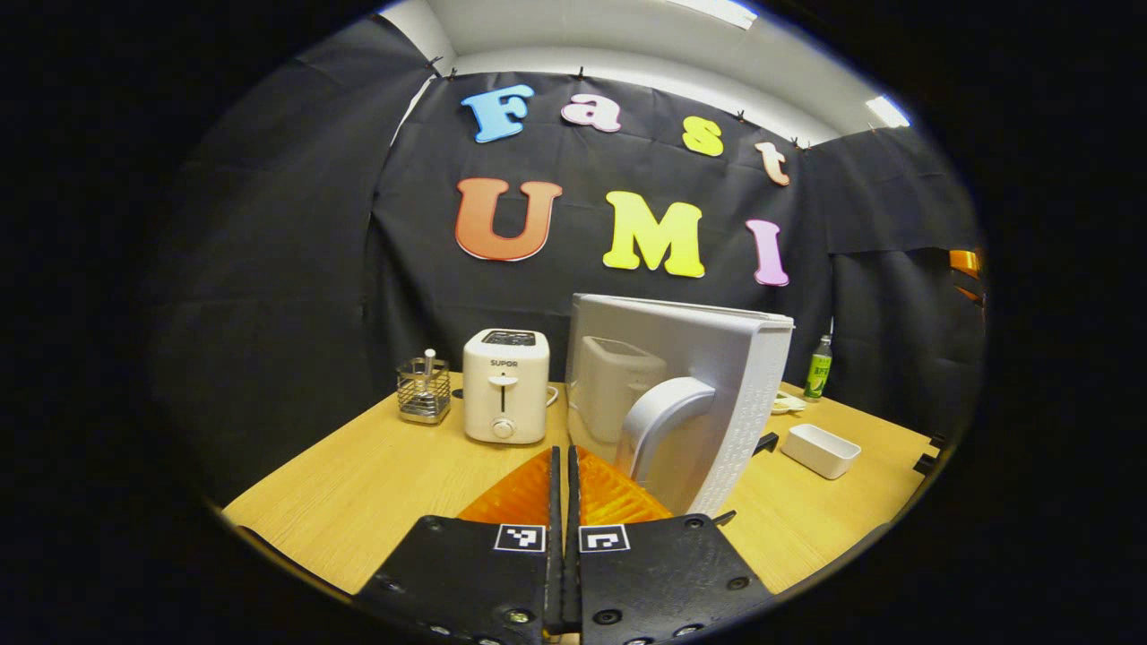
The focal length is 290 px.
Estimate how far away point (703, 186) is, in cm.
83.0
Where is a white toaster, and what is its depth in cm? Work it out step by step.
Position in the image: (504, 352)
Edges: (463, 386), (547, 386)
Apparent size = 547 - 463 = 84 px
Real size ≈ 11.2 cm
Distance = focal length * real size / apparent size = 290 * 11.2 / 84 = 38.7 cm
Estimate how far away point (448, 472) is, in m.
0.289
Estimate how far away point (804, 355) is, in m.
0.798
